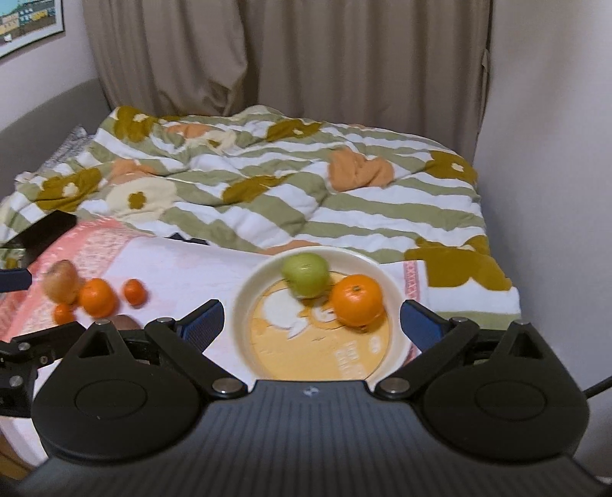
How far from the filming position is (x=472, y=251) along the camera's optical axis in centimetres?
51.0

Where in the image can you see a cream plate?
(244, 298)

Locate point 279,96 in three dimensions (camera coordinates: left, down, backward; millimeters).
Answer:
(152, -695, -1316)

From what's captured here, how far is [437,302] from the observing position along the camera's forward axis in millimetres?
455

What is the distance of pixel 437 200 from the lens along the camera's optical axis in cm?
77.3

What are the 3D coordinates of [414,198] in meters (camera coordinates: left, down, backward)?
(-0.306, -0.105, -0.790)

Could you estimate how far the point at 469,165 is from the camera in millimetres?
968

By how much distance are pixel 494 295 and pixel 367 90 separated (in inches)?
43.46

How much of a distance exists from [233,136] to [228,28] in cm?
53.6

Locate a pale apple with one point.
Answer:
(61, 285)

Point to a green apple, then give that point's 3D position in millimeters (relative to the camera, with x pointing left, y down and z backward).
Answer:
[306,275], at (4, 44, -316)

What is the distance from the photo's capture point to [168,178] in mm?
866

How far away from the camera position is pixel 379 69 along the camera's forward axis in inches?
44.20

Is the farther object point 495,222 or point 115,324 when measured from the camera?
point 495,222

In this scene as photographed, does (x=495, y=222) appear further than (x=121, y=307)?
Yes

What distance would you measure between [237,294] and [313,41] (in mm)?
1245

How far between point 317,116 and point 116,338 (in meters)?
1.46

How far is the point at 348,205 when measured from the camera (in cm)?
80.1

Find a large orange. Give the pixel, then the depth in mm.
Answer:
[356, 294], 291 mm

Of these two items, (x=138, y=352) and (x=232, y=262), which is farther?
(x=232, y=262)

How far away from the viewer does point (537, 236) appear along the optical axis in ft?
2.01
